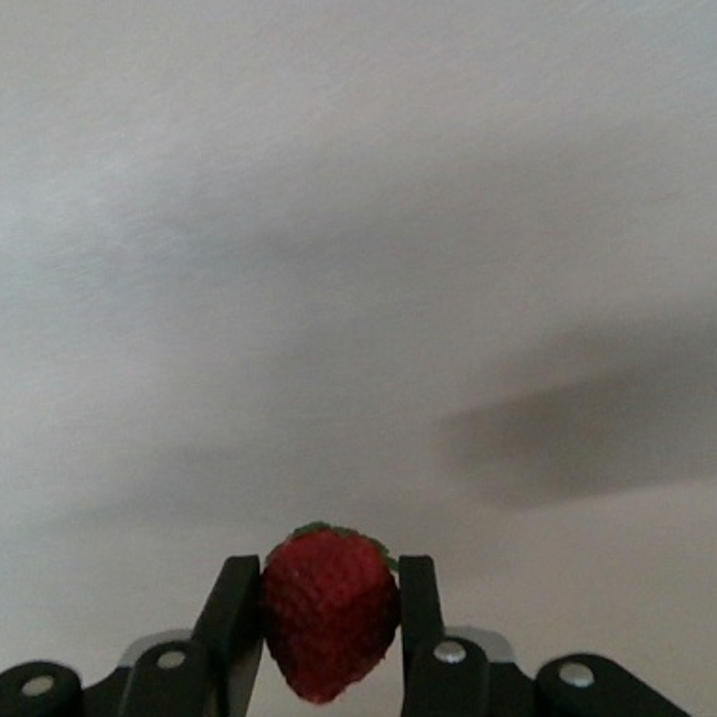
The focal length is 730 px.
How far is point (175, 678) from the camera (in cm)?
11.1
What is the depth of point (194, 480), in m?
0.230
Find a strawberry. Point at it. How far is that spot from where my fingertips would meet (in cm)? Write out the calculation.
Where the fingertips would meet: at (329, 595), depth ≈ 16.4 cm
Strawberry: at (328, 589), depth ≈ 14.4 cm
Forward = object depth - fingertip depth = 14.4 - 16.4 = -2.0 cm
Right of the fingertips ≈ 0.1 cm
Down from the fingertips ≈ -0.8 cm
Distance = √(forward² + right² + down²) = √((-2.0)² + 0.1² + (-0.8)²) = 2.2 cm
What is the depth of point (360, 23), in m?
0.176
